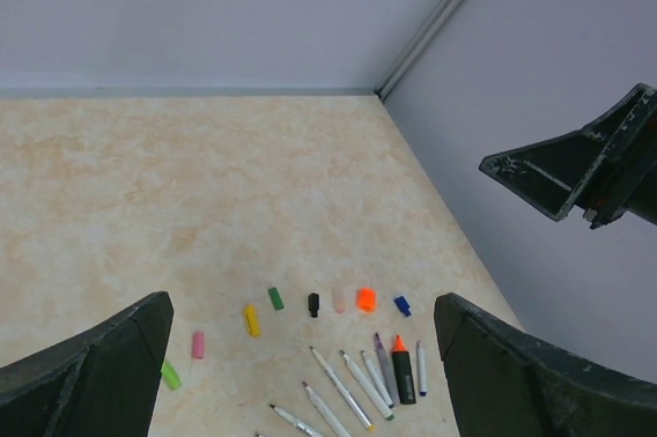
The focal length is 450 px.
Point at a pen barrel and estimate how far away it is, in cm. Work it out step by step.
Location: (403, 362)
Edge pixels: (400, 352), (408, 403)
Size in pixels = √((408 − 400)² + (403 − 352)²) = 52 px
Physical size ≈ 7.1 cm
Distance = focal length × physical size ÷ size in pixels = 450 × 7.1 ÷ 52 = 61.4 cm
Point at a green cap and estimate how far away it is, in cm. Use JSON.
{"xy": [171, 373], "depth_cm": 50.6}
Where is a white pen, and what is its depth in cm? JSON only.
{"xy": [346, 393], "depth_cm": 59.0}
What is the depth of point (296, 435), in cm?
54.1
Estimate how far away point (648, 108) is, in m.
0.282
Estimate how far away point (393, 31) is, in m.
0.895
